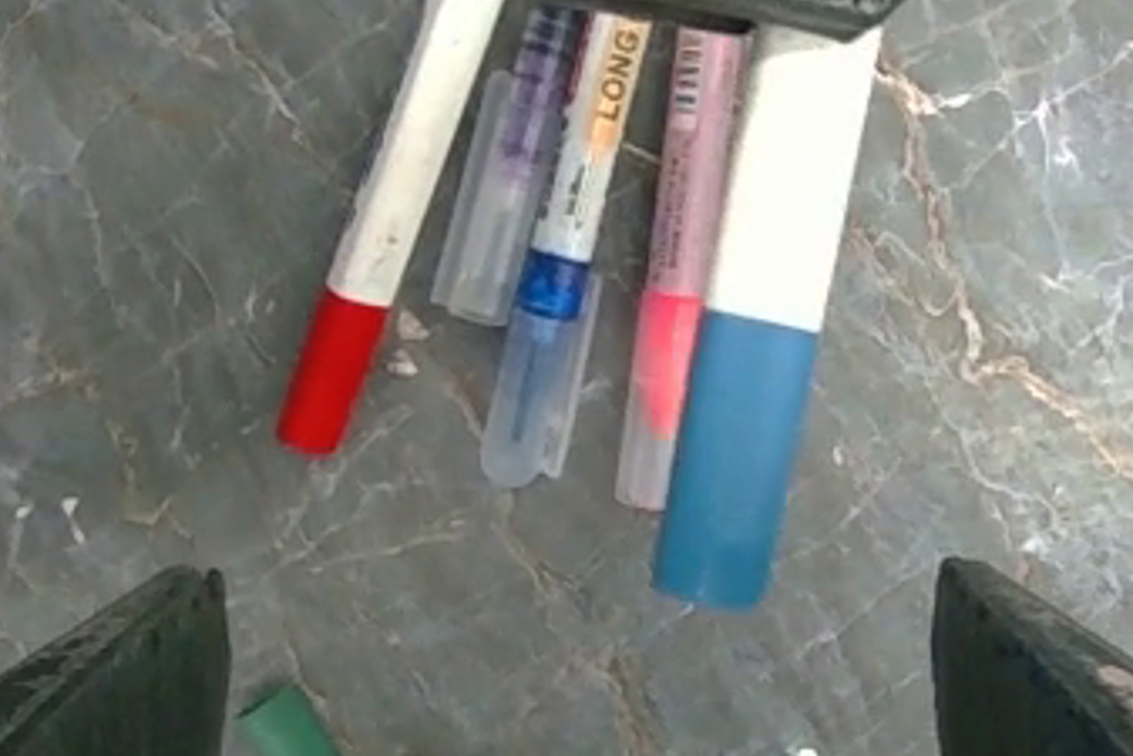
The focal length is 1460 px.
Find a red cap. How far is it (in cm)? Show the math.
Pixel: (347, 327)
Endpoints: (303, 453), (355, 303)
Span in the image = √((355 - 303)² + (453 - 303)²) = 159 px
True span ≈ 2.9 cm
Distance from the camera = focal length × true span / span in the image = 1460 × 2.9 / 159 = 26.6 cm
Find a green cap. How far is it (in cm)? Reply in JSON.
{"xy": [290, 734], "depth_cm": 27.9}
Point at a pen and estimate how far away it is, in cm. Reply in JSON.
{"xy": [448, 52], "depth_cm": 25.3}
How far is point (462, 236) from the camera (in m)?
0.260
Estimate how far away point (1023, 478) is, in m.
0.262
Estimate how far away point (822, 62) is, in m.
0.147
